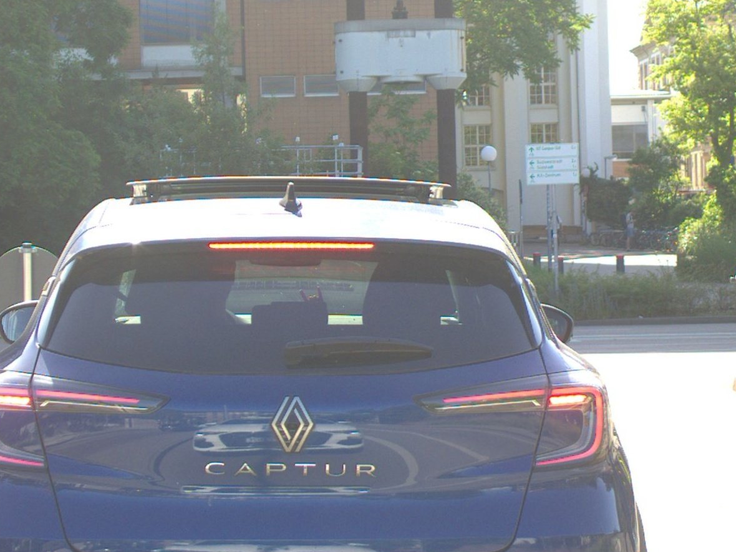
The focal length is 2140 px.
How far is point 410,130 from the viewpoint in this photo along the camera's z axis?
66449 mm

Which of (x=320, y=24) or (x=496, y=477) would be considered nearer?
(x=496, y=477)

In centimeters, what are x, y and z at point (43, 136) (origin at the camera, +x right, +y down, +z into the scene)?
(-813, -347, 5360)

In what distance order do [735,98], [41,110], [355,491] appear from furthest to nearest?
[735,98] → [41,110] → [355,491]

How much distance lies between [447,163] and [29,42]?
703 inches

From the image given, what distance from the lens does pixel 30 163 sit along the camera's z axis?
53.0m

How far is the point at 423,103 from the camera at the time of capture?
6860 cm

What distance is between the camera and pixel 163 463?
4.92 metres

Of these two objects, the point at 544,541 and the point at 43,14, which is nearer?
the point at 544,541

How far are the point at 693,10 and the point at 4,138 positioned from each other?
29025 millimetres

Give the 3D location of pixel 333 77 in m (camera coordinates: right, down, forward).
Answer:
(-1.29, -7.34, 79.53)

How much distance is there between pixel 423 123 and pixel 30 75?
1943cm

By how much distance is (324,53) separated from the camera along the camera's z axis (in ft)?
260

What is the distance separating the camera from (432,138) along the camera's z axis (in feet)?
218

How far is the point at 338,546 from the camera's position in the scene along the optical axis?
15.9ft

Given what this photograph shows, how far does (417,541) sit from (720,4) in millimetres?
75616

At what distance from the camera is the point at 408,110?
225 feet

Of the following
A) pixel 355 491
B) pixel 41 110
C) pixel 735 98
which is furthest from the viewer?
pixel 735 98

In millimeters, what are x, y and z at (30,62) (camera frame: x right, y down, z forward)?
(-8316, -5231, 52579)

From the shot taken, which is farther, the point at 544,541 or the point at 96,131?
the point at 96,131

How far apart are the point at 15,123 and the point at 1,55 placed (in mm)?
2175

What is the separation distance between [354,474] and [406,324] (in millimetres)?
362

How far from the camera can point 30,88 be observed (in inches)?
2063
